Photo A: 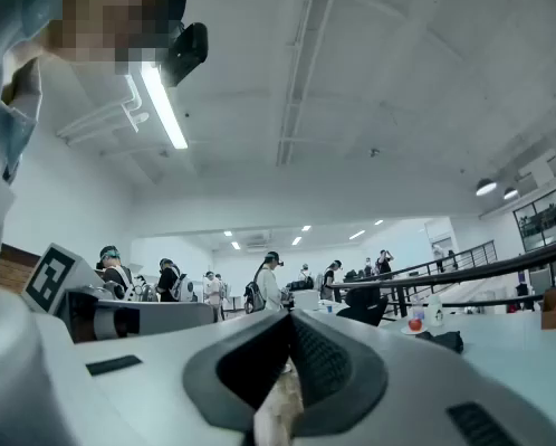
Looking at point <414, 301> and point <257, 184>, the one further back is point <257, 184>.
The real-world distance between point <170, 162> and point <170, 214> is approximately 0.99 meters.
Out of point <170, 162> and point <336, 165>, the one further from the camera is point <336, 165>.
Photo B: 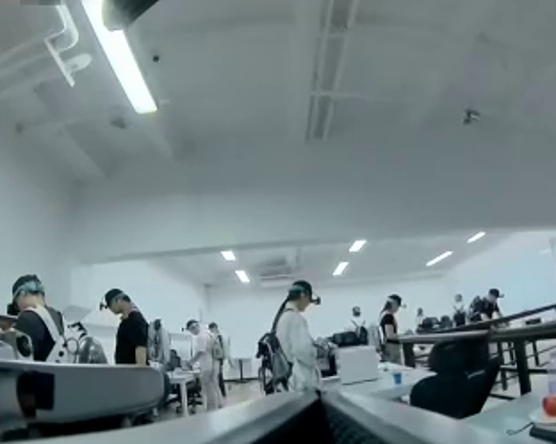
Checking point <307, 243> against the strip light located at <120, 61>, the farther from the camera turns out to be point <307, 243>.
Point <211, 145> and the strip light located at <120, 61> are 1.74 meters apart.
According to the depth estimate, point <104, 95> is 2.52 meters from the camera.
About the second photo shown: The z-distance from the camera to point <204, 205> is 3.10 meters.
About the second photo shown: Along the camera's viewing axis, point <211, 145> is 3.35 meters out.
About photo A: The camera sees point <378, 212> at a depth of 3.29 meters.
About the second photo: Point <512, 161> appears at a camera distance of 3.11 meters.
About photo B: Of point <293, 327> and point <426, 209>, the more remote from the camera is point <426, 209>.
